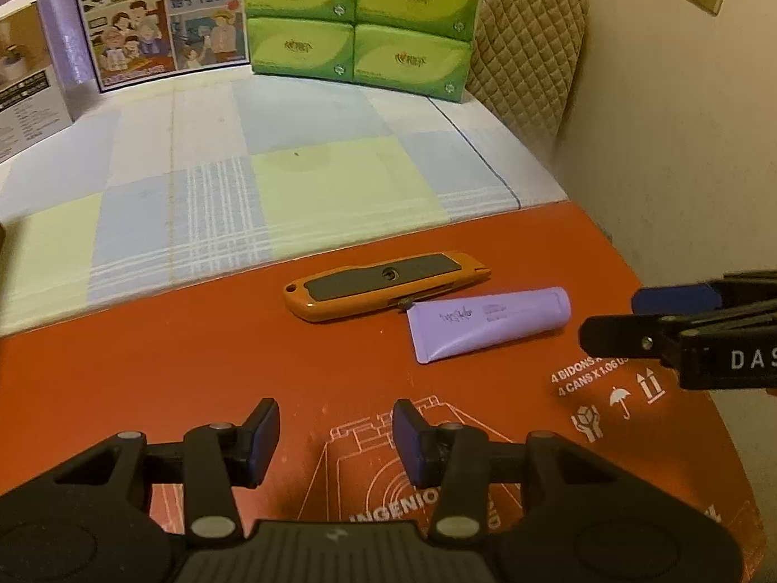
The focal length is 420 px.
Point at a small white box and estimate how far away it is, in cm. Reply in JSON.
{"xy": [5, 102], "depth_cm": 33.0}
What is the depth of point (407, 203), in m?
0.34
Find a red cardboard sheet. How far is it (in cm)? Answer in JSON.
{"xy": [153, 376], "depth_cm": 24.7}
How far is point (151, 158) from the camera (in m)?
0.37
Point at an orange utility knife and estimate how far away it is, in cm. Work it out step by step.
Pixel: (385, 293)
Opposite edges: (382, 262), (391, 307)
Apparent size = sqrt((391 - 382)^2 + (307 - 262)^2) = 46 px
True size: about 3.2 cm
Distance from the camera = focal length * true size / apparent size = 420 * 3.2 / 46 = 29.2 cm
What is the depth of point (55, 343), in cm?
25.5
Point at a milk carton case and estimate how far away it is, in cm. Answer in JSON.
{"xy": [159, 18], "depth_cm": 40.1}
